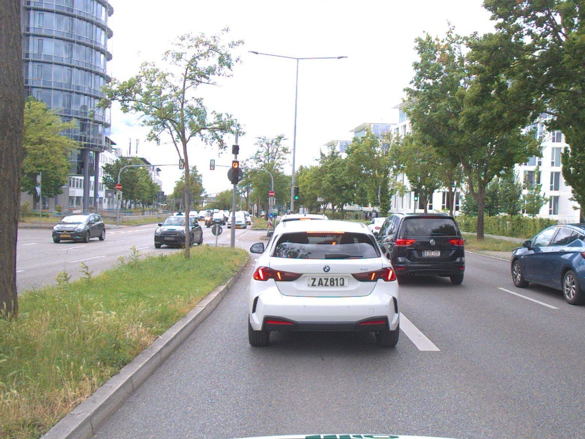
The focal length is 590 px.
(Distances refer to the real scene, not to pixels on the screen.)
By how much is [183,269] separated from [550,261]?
26.3ft

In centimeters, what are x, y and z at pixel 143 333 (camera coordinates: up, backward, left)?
(-120, -662, 164)

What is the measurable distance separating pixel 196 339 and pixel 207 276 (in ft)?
16.3

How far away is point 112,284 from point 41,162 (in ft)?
160

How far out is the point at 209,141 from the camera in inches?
657

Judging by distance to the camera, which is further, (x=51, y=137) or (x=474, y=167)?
(x=51, y=137)

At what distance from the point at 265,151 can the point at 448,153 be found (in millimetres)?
49735

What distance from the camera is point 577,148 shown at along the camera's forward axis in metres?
33.6

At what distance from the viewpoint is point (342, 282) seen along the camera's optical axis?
6.61m

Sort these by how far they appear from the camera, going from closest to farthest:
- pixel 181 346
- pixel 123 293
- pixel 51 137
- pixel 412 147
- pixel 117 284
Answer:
pixel 181 346 < pixel 123 293 < pixel 117 284 < pixel 412 147 < pixel 51 137

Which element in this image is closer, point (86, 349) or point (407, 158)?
point (86, 349)

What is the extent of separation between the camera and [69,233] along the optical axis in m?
31.1

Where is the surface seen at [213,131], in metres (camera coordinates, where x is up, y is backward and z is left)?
(2.26, -16.09, 2.13)

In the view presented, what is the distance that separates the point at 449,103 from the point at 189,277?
2168 centimetres

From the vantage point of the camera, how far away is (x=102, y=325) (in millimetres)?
6448

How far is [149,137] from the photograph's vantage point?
17.1 m

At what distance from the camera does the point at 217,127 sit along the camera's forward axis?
53.2ft

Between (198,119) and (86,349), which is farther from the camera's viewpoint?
(198,119)

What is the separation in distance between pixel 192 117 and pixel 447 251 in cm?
669

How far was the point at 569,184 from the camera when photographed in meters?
32.7

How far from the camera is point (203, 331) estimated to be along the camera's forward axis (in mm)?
8054

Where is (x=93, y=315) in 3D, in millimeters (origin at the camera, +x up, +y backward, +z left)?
(-1061, -6985, 2314)

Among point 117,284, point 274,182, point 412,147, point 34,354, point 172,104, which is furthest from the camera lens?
point 274,182
